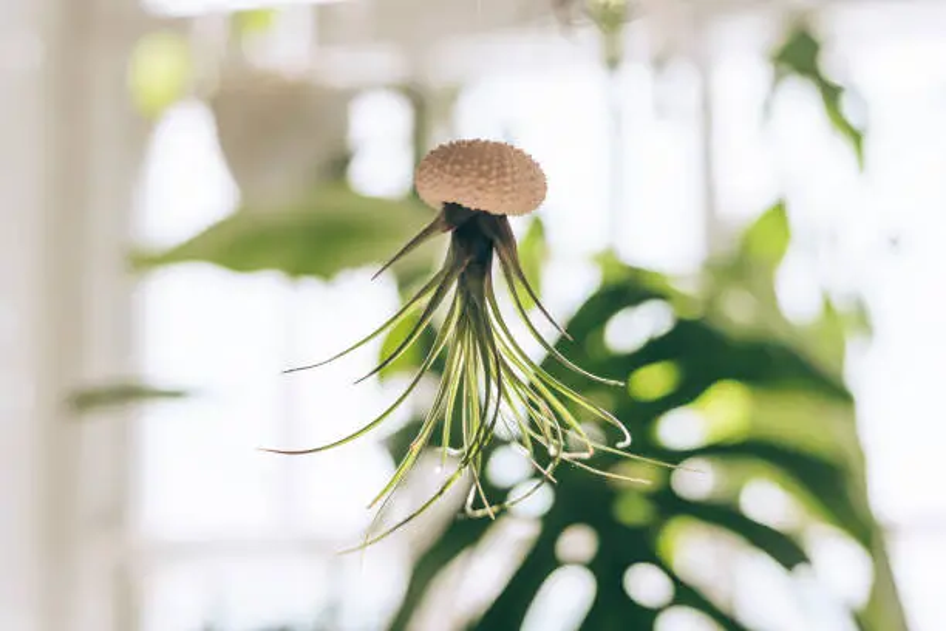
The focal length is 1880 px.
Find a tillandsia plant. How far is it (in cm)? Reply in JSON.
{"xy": [483, 336], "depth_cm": 72.7}
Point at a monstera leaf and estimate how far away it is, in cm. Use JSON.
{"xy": [725, 455], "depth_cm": 114.1}
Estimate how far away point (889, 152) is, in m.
1.645
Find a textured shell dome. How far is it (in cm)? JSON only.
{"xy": [481, 178], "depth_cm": 66.9}
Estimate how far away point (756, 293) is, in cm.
120.3
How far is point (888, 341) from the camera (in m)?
1.619
